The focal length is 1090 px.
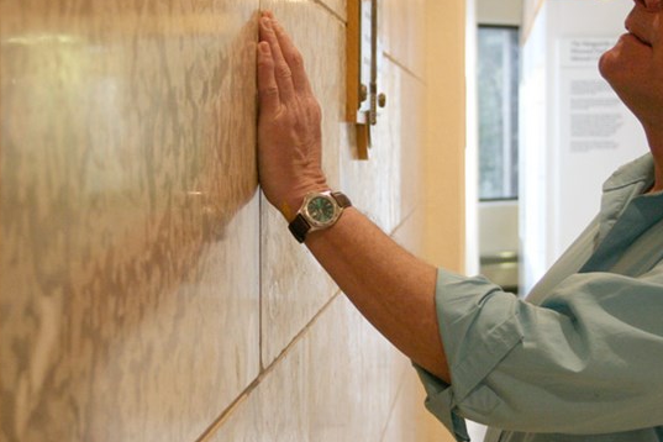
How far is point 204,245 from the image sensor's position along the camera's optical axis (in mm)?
1139

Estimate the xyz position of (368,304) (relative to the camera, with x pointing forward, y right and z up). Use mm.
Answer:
(1501, 51, -114)

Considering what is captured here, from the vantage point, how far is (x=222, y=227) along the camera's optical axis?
1.23m

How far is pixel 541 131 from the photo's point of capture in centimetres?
811

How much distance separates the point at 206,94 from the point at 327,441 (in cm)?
108

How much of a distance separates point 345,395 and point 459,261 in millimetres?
3260

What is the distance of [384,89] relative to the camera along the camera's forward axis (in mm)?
3040

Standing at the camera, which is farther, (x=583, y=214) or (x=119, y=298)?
(x=583, y=214)

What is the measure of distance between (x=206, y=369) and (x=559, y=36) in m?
5.83

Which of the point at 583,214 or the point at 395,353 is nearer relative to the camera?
the point at 395,353

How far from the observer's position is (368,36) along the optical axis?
245 cm

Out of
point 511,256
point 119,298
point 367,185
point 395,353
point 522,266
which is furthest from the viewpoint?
point 511,256

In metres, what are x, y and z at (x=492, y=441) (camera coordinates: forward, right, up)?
(2.07, 0.30, -0.41)

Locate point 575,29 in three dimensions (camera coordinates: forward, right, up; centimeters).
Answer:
(659, 149, 117)

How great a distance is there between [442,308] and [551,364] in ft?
0.52

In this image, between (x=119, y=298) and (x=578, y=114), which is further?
(x=578, y=114)

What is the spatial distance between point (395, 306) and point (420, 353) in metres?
0.08

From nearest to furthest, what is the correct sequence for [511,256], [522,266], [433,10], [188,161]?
[188,161]
[433,10]
[522,266]
[511,256]

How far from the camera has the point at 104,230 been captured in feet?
2.67

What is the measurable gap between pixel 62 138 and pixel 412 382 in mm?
3960

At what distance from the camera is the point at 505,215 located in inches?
676

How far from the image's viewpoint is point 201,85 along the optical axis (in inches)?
44.1

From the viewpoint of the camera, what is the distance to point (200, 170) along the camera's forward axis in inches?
44.2
